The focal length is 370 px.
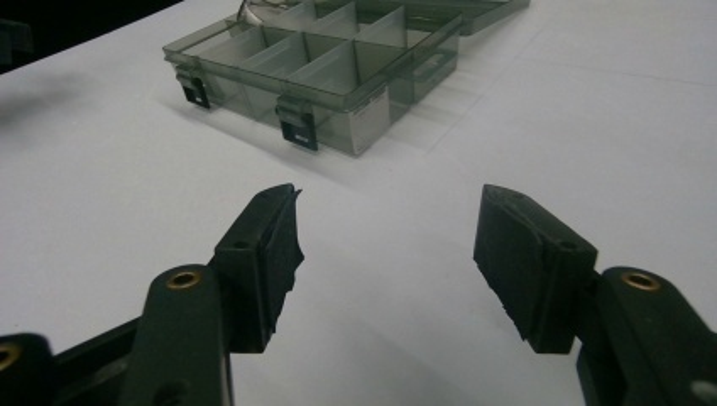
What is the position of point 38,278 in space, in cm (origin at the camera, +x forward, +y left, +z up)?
(18.8, 16.5, -3.9)

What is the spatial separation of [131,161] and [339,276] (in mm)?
186

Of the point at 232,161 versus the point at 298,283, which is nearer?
the point at 298,283

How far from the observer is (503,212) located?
88mm

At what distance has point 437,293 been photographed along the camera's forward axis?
0.150m

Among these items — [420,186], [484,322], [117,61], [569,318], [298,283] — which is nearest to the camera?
[569,318]

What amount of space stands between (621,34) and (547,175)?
0.592 feet

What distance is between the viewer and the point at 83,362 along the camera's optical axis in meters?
0.061

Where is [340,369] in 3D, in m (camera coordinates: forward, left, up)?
(0.134, 0.006, -0.061)

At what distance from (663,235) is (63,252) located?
29.3 cm

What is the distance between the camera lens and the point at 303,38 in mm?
269

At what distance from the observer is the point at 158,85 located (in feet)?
1.107

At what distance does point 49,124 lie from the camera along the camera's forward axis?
1.030ft

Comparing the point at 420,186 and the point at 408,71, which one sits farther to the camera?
the point at 408,71

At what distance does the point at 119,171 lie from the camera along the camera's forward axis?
0.247 meters

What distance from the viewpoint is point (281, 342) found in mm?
145

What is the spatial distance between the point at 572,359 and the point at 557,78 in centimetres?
19.7

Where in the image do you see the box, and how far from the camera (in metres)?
[322,68], 0.232 metres
